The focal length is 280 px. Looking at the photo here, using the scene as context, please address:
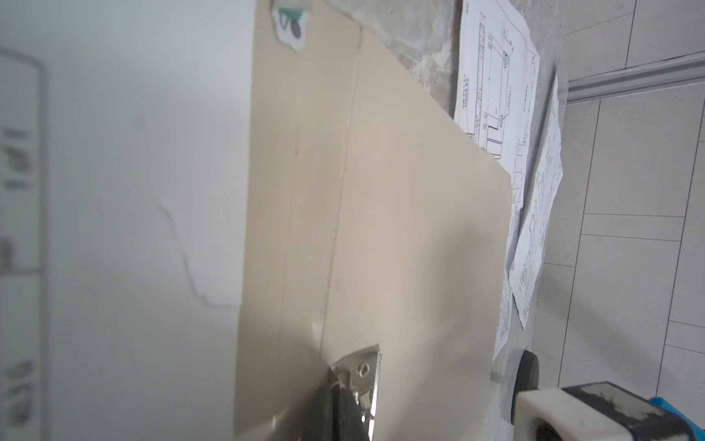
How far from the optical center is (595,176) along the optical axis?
58.3 cm

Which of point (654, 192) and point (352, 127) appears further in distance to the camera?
point (654, 192)

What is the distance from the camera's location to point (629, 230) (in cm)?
54.2

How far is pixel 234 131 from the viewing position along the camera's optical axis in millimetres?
64

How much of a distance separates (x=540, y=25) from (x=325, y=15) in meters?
0.34

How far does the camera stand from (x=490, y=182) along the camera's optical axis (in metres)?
0.22

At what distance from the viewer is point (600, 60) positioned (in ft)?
1.66

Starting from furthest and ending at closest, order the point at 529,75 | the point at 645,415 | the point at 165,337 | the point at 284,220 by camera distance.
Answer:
the point at 529,75, the point at 645,415, the point at 284,220, the point at 165,337

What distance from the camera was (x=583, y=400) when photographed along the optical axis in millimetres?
140

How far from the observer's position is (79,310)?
4.5cm

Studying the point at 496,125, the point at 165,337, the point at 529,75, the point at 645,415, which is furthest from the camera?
the point at 529,75

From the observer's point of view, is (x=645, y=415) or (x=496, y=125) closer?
(x=645, y=415)

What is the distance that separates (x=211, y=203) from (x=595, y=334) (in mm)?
717

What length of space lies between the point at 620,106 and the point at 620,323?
37.4cm

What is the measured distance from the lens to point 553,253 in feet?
1.97

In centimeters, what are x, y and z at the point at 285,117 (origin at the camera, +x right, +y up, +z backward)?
(-1.8, 2.5, -7.4)

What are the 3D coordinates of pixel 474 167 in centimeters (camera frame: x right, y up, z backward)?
(8.0, 3.2, -19.3)

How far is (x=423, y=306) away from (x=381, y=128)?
0.09 meters

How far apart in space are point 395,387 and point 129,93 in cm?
14.3

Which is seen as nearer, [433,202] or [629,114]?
[433,202]

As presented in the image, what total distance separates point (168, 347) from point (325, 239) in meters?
0.05

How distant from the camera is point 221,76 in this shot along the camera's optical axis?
2.39 inches

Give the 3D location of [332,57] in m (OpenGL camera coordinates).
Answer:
(-0.006, 0.045, -0.086)
